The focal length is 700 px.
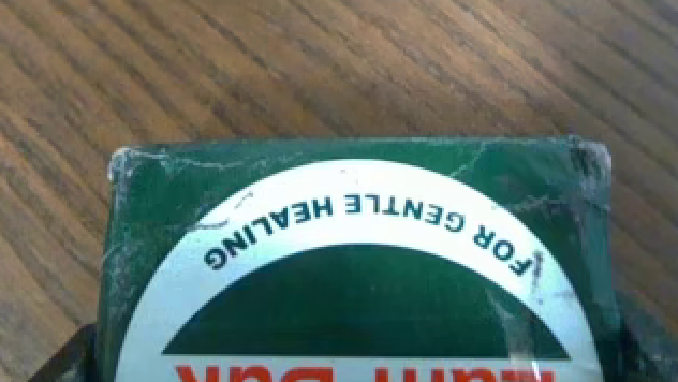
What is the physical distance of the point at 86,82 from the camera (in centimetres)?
11.7

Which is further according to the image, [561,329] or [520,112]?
[520,112]

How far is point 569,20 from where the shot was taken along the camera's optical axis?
12.1 centimetres

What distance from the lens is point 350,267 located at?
0.263 feet

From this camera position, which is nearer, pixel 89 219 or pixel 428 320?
pixel 428 320

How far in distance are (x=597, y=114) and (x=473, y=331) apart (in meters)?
0.06

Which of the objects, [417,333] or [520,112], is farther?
[520,112]

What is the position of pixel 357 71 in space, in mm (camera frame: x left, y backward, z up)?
(-3, -118, 20)

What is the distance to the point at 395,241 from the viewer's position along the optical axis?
0.08m

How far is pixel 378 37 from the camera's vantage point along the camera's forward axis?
11.9cm

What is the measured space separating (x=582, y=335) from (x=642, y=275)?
37mm

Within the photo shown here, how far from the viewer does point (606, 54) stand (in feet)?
0.39

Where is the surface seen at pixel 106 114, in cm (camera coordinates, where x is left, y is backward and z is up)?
(3.9, -11.5, 1.3)

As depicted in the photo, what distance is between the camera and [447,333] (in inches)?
3.09

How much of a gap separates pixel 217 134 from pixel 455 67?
0.137 ft

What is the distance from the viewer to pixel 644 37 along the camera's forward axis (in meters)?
0.12

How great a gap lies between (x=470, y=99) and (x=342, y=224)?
1.81 inches

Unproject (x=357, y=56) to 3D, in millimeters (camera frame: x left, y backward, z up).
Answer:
(-3, -118, 23)

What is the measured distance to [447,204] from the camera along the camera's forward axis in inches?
3.21
